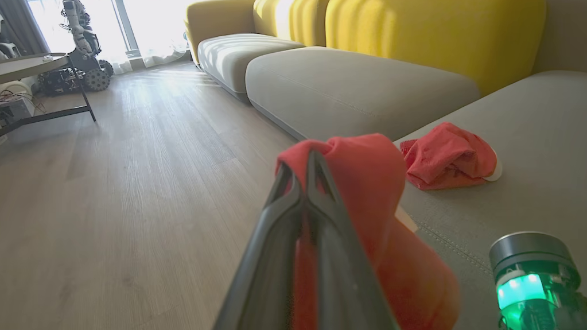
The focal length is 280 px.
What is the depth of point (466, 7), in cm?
108.1
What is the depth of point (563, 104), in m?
0.745
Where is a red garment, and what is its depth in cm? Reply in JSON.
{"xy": [449, 157], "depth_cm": 43.8}
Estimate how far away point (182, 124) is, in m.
1.755
